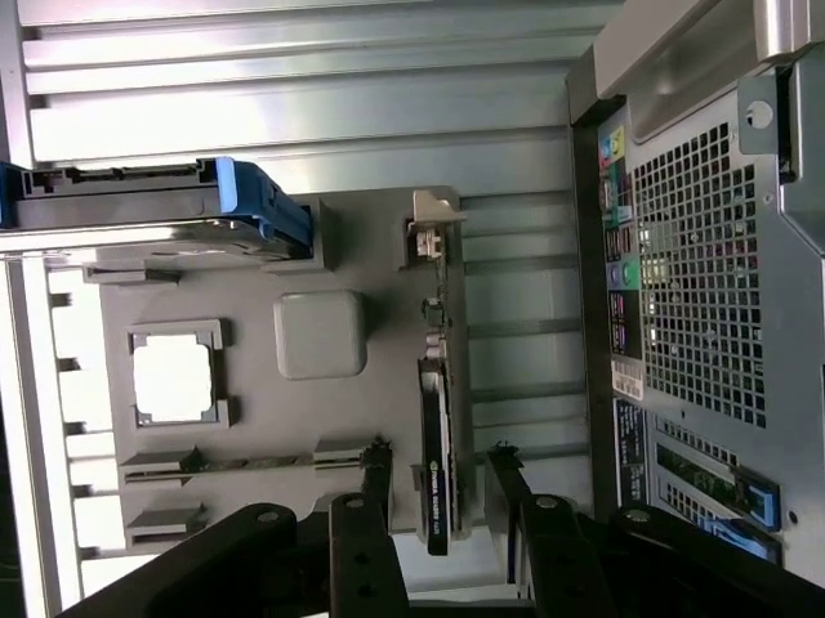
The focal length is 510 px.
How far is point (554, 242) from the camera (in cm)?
31.0
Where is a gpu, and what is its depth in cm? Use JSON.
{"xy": [437, 431], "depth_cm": 23.5}
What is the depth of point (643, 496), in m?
0.30
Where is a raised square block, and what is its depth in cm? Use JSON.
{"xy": [319, 332], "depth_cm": 16.7}
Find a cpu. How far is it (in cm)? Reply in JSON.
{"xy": [172, 376], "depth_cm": 29.0}
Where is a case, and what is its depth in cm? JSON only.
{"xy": [696, 258], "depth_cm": 20.8}
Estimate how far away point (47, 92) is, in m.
0.30
